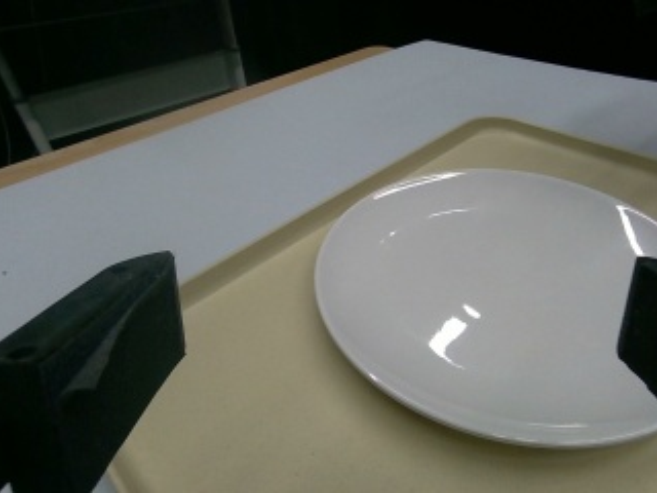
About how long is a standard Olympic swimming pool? 50 metres
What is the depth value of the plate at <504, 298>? 24 cm
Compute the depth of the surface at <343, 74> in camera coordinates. 56 cm
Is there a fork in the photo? No, there isn't
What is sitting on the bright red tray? The tray is beige rather than bright red, and a white plate is sitting on it.
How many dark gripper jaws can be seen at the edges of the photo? Two
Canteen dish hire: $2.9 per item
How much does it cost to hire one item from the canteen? It costs $2.9 to hire one item.
